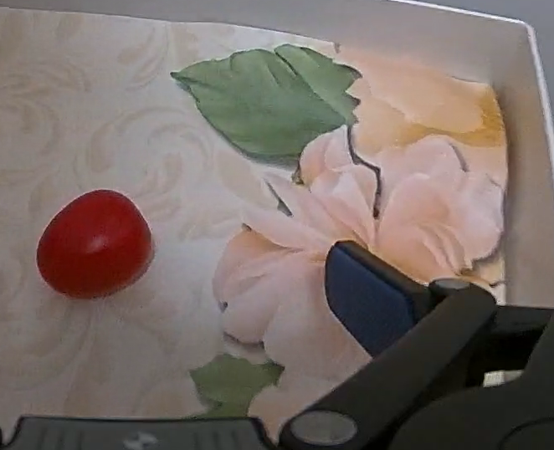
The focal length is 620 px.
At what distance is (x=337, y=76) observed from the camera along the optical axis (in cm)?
23.0

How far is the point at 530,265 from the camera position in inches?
7.36

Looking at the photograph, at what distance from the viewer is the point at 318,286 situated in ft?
0.652

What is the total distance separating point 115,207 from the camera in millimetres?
182

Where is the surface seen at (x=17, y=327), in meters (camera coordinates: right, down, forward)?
(-0.079, 0.034, 0.182)

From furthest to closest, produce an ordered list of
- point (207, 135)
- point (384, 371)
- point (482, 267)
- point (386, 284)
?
point (207, 135) > point (482, 267) > point (386, 284) > point (384, 371)

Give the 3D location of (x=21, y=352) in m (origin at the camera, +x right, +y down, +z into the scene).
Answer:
(-0.076, 0.042, 0.178)

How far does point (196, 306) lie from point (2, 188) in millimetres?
83

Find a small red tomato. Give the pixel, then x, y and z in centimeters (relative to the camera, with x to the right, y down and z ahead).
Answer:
(94, 243), at (-5.2, 0.6, 17.7)

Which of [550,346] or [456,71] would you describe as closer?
[550,346]

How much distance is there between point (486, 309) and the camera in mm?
91

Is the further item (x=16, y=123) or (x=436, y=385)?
(x=16, y=123)

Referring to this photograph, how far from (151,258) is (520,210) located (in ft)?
0.406

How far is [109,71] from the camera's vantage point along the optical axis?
0.772ft

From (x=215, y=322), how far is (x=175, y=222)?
0.126ft

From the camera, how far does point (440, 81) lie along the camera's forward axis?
0.233 metres

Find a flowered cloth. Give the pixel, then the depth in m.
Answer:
[398, 155], 0.223 m

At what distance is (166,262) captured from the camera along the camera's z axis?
0.653ft

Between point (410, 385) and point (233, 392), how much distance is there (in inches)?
4.46
